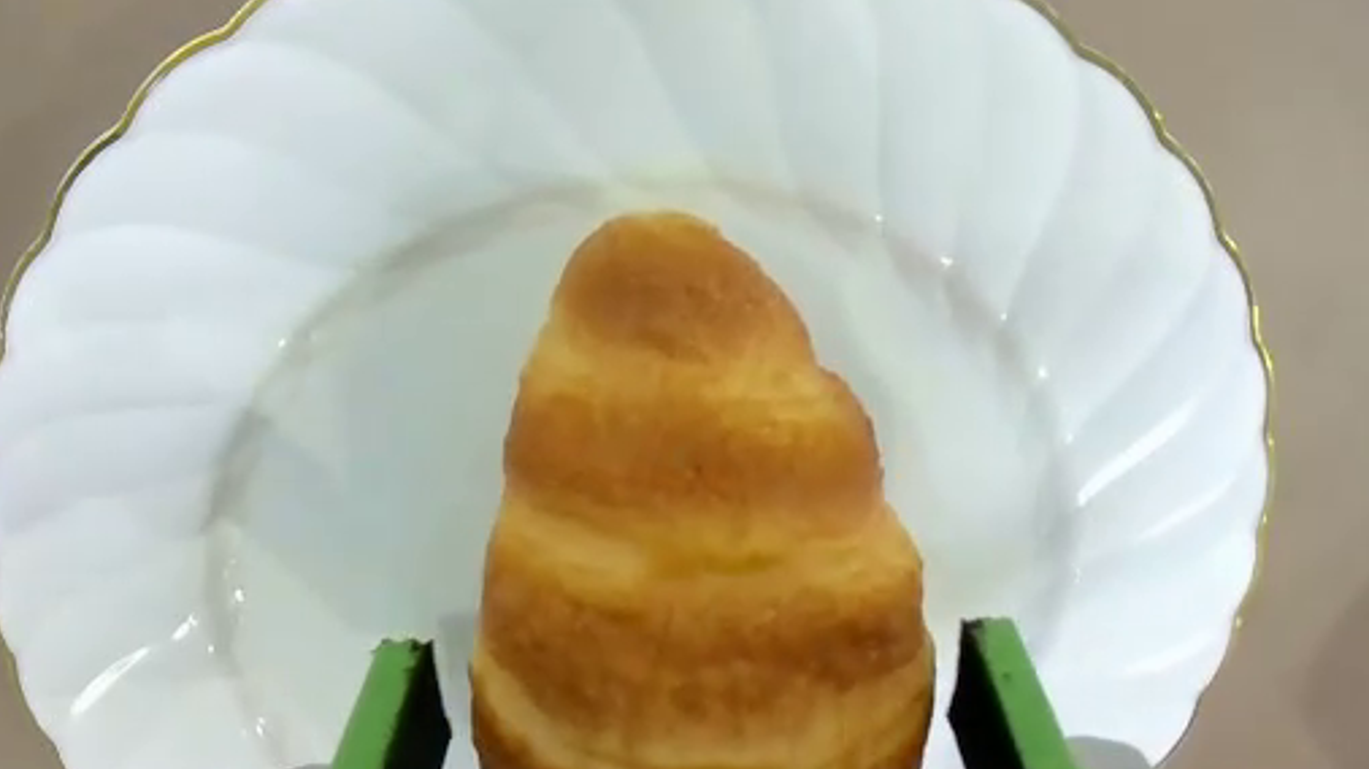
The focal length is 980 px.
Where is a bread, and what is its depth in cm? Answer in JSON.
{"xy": [702, 532], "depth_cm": 11.3}
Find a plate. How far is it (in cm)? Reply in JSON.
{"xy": [269, 264], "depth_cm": 12.4}
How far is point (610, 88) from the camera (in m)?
0.120
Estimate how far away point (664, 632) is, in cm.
11.3
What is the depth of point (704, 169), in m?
0.126
